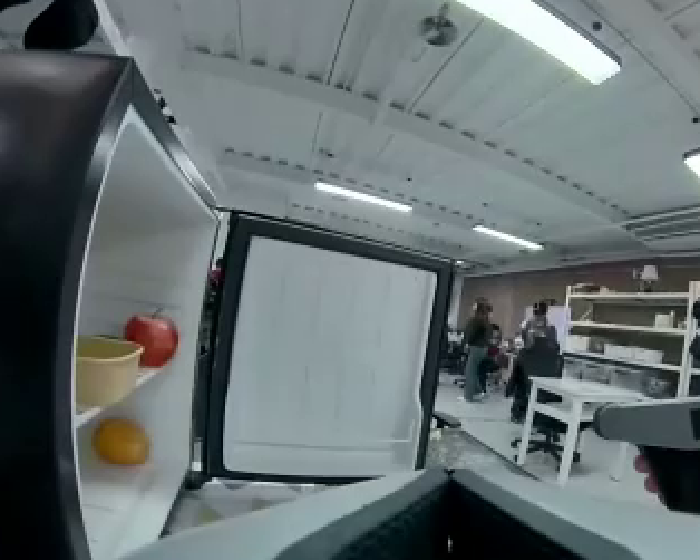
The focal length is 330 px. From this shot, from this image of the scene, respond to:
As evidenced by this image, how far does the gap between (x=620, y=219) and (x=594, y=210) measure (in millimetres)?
498

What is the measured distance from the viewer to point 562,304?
420.5cm

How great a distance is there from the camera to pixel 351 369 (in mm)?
595

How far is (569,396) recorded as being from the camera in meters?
1.976

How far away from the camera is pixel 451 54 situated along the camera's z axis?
203.7cm

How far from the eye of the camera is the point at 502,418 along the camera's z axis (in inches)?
131.09

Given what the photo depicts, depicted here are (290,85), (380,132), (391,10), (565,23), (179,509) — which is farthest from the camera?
(380,132)

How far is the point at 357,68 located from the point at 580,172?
95.96 inches

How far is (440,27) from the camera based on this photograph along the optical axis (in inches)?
56.71

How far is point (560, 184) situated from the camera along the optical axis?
10.414 feet

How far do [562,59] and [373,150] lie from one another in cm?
251.5

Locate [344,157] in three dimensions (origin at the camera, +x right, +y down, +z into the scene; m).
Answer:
(-0.103, -1.479, 4.060)

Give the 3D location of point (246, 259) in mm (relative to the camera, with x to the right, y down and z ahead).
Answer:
(-172, -34, 575)

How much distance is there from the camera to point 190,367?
55.4 cm

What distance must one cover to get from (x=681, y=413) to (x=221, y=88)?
3.731m

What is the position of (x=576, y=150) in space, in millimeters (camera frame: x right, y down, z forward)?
(2029, -1278, 2579)

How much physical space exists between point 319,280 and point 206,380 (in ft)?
0.835

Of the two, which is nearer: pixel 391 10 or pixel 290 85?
pixel 391 10

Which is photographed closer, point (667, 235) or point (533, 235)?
point (667, 235)

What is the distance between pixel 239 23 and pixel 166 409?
8.868ft

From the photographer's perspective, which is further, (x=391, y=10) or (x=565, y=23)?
(x=391, y=10)

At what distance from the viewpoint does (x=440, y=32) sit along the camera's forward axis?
1.455 m

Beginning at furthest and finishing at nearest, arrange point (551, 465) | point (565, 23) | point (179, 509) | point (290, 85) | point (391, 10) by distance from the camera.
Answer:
point (290, 85) → point (551, 465) → point (391, 10) → point (565, 23) → point (179, 509)
